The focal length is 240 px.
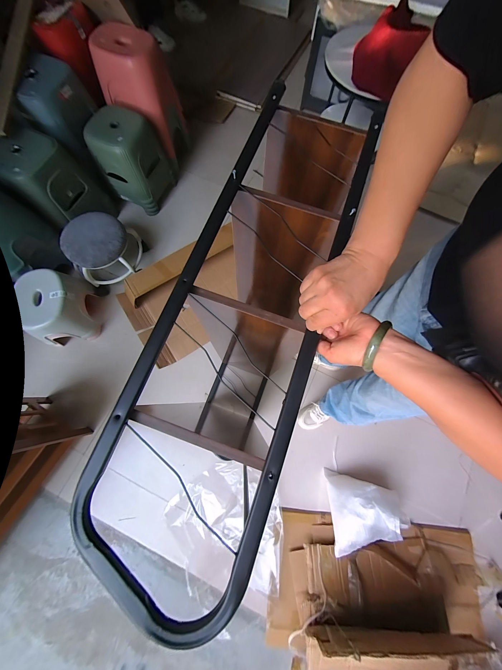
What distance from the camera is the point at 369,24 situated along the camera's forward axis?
3.776 feet

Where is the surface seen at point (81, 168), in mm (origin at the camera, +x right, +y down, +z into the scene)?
(-818, -802, 1135)

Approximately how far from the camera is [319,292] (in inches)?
11.53

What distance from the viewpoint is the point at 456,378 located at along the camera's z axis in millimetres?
260

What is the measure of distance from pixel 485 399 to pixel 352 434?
39.11 inches

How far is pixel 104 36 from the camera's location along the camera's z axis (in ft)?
3.298

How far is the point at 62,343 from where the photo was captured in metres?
1.151

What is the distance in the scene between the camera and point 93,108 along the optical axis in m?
1.133

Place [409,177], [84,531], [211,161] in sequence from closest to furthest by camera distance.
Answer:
[409,177] → [84,531] → [211,161]

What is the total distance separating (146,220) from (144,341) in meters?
0.742

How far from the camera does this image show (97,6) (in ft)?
3.469

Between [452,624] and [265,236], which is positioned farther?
[452,624]

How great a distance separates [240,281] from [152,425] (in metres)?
0.938

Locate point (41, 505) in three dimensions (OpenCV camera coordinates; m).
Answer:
(-0.910, 0.738, 1.022)

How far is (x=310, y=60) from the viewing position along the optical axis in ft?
4.844

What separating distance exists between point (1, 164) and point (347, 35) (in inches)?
65.32

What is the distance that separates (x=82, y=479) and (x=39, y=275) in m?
1.114

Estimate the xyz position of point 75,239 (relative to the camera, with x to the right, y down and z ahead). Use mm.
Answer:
(-802, -433, 1073)

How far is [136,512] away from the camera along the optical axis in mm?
1022

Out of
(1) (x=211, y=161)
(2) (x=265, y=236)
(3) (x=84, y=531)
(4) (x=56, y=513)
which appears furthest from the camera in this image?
(1) (x=211, y=161)

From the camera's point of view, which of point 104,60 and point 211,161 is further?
point 211,161

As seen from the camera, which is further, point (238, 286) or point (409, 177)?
point (238, 286)

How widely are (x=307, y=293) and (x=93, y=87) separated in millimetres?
1785
